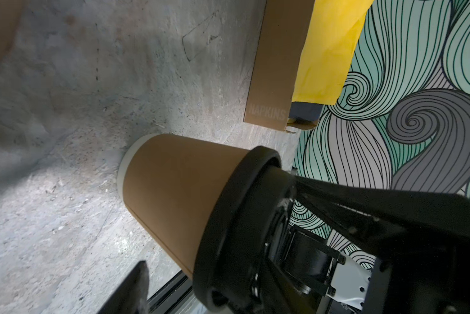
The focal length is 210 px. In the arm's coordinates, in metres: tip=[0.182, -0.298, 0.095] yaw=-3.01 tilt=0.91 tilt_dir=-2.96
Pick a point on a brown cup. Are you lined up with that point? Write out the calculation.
Brown cup: at (176, 198)
Going straight down, the gripper lands at: (182, 256)
Gap right in the picture ≈ 0.012 m, ignoring height (the point only appears left of the landing spot because of the viewpoint)
Gap up in the picture ≈ 0.020 m
Picture right, in the arm's axes = (cos(yaw), sin(yaw)) = (cos(-3.01), sin(-3.01)) = (-0.991, -0.131)
Picture up, in the arm's axes = (-sin(yaw), cos(yaw)) = (0.131, -0.991)
Move = gap right * picture right + gap up * picture up = 0.012 * (-0.991, -0.131) + 0.020 * (0.131, -0.991) = (-0.009, -0.021) m
Goal = tip + move = (0.182, -0.298) + (-0.009, -0.021) = (0.173, -0.319) m
Length of the move = sqrt((-0.009)^2 + (-0.021)^2) = 0.023 m
Lined up (within 0.02 m)? 0.023 >= 0.02, so no
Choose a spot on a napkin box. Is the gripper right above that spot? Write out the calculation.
Napkin box: at (276, 43)
Going straight down, the gripper lands at: (182, 256)
Gap right in the picture ≈ 0.212 m
Gap up in the picture ≈ 0.092 m
Picture right, in the arm's axes = (cos(yaw), sin(yaw)) = (cos(-3.01), sin(-3.01)) = (-0.991, -0.131)
Picture up, in the arm's axes = (-sin(yaw), cos(yaw)) = (0.131, -0.991)
Move = gap right * picture right + gap up * picture up = 0.212 * (-0.991, -0.131) + 0.092 * (0.131, -0.991) = (-0.198, -0.119) m
Goal = tip + move = (0.182, -0.298) + (-0.198, -0.119) = (-0.016, -0.417) m
Length of the move = sqrt((-0.198)^2 + (-0.119)^2) = 0.231 m
Lined up (within 0.02 m)? 0.231 >= 0.02, so no
